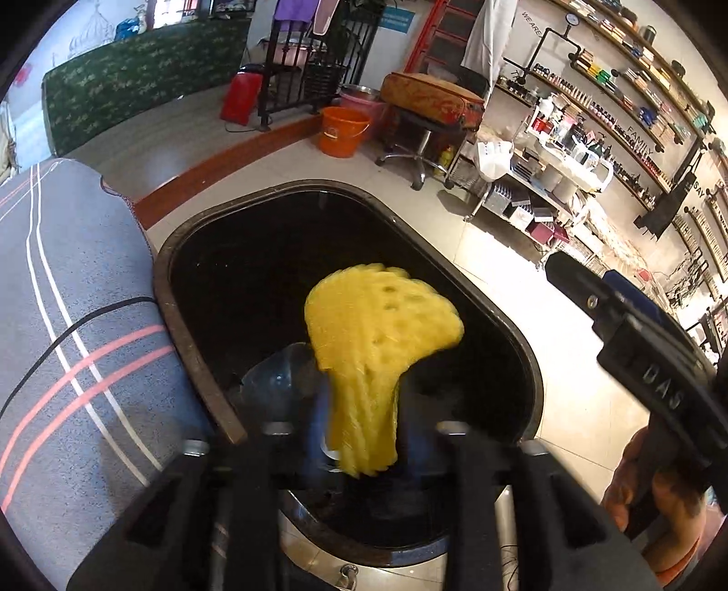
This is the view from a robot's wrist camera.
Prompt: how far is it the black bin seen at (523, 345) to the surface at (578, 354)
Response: Just about 132.0 cm.

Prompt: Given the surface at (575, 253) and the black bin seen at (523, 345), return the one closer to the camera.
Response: The black bin seen at (523, 345) is the nearer one.

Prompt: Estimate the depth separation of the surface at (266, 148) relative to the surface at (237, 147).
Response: By about 18.6 cm.

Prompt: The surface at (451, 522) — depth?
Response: Somewhere near 4.5 cm.

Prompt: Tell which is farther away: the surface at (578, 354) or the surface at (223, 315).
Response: I'd go with the surface at (578, 354).

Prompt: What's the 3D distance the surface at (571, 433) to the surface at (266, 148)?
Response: approx 200.3 cm

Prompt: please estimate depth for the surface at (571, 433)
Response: It's about 82.6 cm away.

